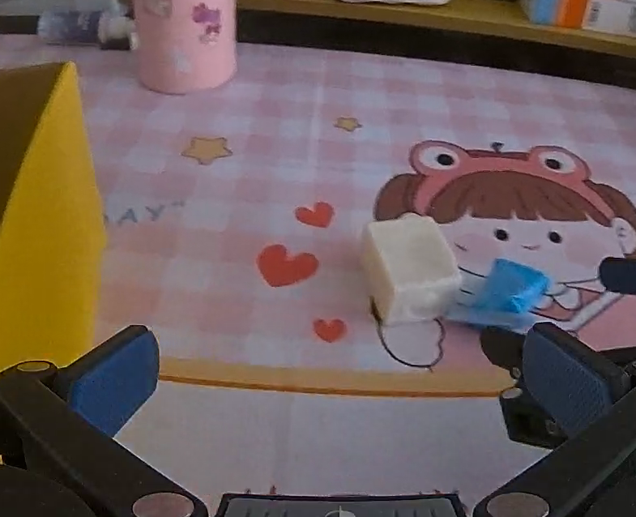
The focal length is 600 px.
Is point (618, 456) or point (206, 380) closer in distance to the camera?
point (618, 456)

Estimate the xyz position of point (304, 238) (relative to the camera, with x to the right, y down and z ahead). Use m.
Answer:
(-0.008, -0.012, 0.359)

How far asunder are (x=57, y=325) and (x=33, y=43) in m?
0.43

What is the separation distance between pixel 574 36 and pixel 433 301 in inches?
14.92

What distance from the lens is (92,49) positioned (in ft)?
1.72

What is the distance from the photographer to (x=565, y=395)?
0.11 metres

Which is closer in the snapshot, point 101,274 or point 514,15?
point 101,274

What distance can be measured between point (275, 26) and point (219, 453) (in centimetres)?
44.3

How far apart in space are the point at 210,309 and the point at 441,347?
12.2 cm

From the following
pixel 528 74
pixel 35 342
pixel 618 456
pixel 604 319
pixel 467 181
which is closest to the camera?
pixel 618 456

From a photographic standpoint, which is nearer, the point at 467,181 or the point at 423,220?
the point at 423,220

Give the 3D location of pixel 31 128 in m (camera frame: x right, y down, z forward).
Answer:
(-0.148, -0.063, 0.280)

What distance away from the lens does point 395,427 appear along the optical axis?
0.891ft

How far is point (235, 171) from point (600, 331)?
253 mm

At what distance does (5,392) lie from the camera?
8.6 centimetres

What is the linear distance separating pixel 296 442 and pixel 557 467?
8.13 inches

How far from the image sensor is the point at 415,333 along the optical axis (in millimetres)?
313

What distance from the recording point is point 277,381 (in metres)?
0.29

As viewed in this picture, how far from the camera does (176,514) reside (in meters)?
0.06

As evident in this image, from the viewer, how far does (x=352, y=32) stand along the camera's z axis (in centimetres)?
56.6

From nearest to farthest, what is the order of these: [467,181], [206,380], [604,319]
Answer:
[206,380] → [604,319] → [467,181]

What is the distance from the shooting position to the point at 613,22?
526 millimetres

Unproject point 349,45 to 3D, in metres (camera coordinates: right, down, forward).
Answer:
(0.030, -0.208, 0.569)
